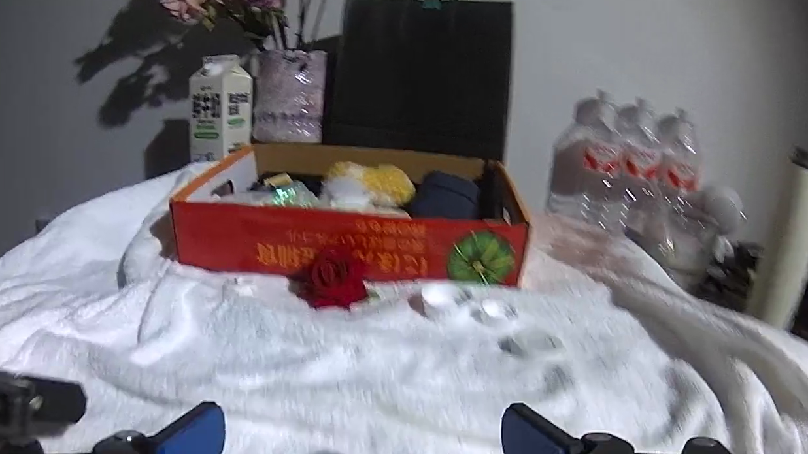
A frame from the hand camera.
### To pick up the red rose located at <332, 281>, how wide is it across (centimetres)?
roughly 4.9 cm

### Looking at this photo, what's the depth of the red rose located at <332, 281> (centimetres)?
That's 39.4 cm.

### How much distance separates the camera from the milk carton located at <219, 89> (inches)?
Roughly 25.8 in.

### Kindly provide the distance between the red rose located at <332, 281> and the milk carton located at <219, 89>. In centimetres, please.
Best guess: 43.6 cm.

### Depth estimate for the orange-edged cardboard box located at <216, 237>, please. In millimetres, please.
I'd say 430 mm.

